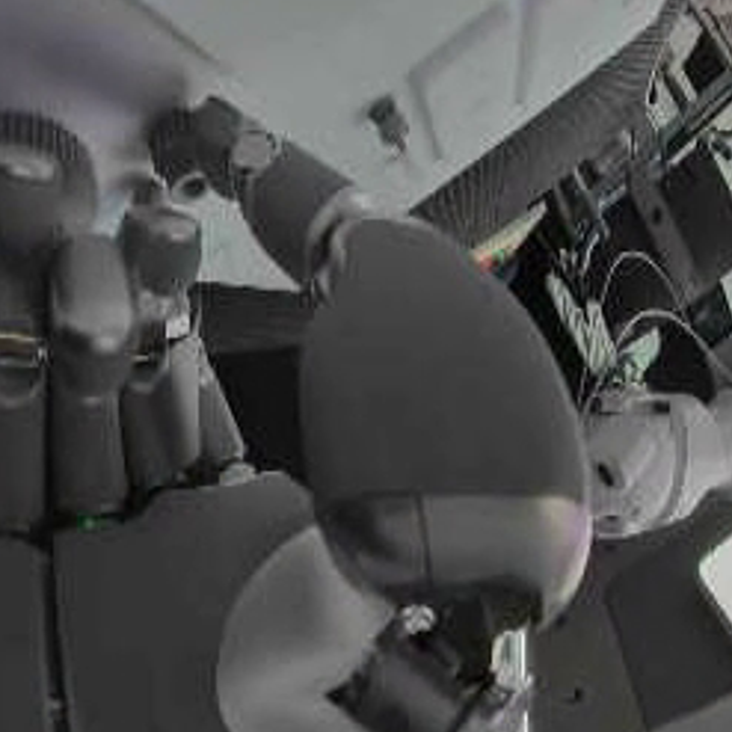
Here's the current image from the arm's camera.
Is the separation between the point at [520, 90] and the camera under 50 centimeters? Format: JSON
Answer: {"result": true}
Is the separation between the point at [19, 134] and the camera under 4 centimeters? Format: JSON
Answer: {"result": false}
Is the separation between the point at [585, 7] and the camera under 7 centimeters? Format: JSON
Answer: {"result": false}
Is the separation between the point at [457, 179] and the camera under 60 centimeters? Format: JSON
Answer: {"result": true}
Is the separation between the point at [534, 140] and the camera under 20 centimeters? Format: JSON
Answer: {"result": false}
